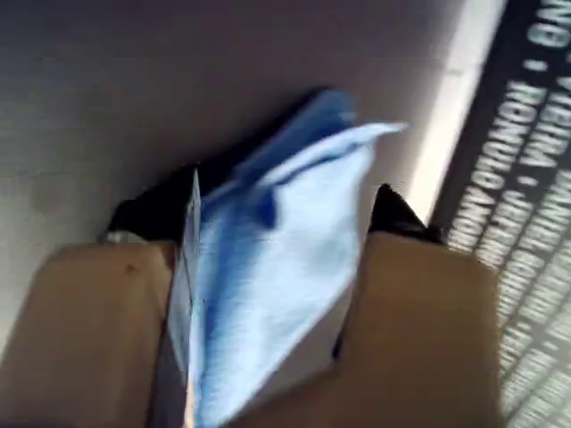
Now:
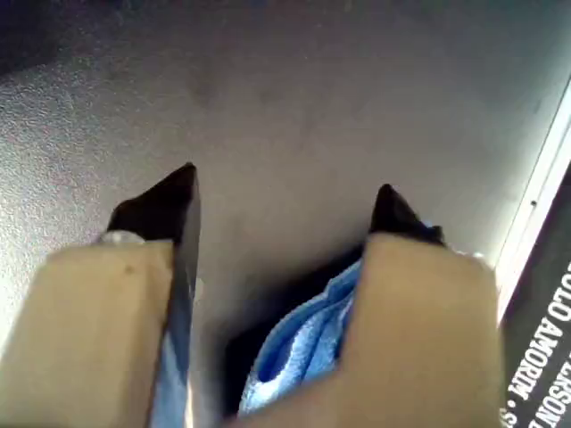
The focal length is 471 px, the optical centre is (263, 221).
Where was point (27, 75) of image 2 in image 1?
out of view
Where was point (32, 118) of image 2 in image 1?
out of view
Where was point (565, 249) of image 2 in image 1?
[491, 118]
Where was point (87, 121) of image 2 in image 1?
out of view
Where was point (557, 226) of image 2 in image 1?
[483, 96]
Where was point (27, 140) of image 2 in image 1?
out of view
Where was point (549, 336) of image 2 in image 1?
[477, 205]
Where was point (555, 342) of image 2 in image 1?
[483, 210]
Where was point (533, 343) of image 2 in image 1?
[463, 213]
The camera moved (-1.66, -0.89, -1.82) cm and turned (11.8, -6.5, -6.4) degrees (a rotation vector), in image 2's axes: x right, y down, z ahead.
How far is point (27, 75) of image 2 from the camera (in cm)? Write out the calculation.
Match in image 1: out of view, so can't triangulate
Estimated depth: about 9.2 cm
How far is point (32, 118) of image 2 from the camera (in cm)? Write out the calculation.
Match in image 1: out of view, so can't triangulate
Estimated depth: about 9.5 cm
